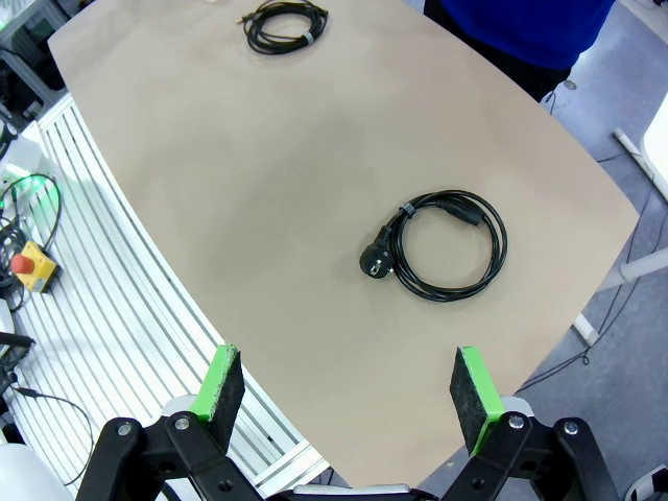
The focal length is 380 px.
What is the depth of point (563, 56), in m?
0.557
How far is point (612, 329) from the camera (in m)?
1.276
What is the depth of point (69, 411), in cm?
56.4
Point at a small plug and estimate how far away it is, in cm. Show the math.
Location: (377, 261)
Edge pixels: (362, 254), (389, 251)
Apparent size = √((389 − 362)² + (254 − 251)²) = 27 px
Actual size ≈ 3.2 cm
Depth = focal length × actual size ÷ apparent size = 380 × 3.2 ÷ 27 = 45.0 cm
